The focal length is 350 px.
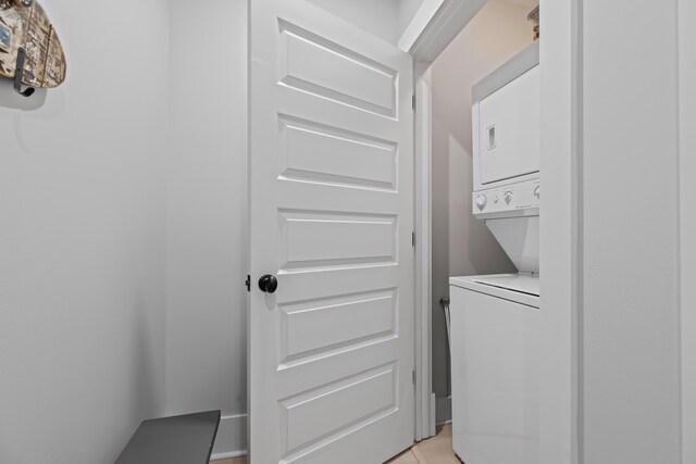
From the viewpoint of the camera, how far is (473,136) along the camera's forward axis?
5.90ft

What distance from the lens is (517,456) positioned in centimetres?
123

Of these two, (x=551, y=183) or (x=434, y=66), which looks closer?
(x=551, y=183)

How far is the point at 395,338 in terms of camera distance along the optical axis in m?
1.70

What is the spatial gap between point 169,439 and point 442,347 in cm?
151

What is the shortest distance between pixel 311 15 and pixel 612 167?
1.20 meters

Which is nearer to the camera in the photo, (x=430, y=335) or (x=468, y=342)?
(x=468, y=342)

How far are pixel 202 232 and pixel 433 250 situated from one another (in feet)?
4.29

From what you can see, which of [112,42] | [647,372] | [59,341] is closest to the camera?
[647,372]

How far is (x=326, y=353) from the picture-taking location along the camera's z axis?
1.43 metres

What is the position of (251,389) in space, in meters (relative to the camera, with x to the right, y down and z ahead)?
(-0.34, 0.56, 1.24)

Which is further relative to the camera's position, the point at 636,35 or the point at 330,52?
the point at 330,52

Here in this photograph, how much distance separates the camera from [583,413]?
81 centimetres

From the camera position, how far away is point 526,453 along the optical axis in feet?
3.86

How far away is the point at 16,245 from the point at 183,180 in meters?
1.05

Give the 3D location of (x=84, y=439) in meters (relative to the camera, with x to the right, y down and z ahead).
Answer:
(-0.72, 0.57, 0.95)

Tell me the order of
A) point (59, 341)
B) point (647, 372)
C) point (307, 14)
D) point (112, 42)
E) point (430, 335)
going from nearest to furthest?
point (647, 372) < point (59, 341) < point (112, 42) < point (307, 14) < point (430, 335)

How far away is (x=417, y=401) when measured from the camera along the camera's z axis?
1.83m

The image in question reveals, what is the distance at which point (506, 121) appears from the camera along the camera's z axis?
1.55 metres

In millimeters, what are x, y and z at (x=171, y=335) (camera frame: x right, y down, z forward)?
(-857, 501, 1689)

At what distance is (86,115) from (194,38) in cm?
97

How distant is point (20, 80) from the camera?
67cm

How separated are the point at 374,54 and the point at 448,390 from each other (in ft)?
6.30
